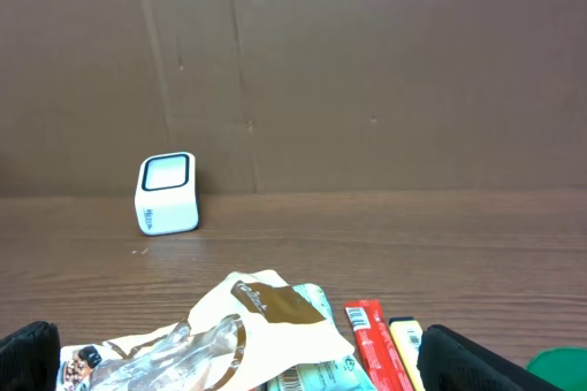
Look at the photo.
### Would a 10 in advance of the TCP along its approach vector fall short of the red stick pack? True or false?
false

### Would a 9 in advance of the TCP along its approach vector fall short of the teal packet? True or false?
false

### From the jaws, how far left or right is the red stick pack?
The TCP must translate sideways to align with the red stick pack, by 4.3 in right.

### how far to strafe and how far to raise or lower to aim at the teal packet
In the wrist camera view, aligning the jaws with the teal packet takes a move of 2.4 in right and 6.2 in down.

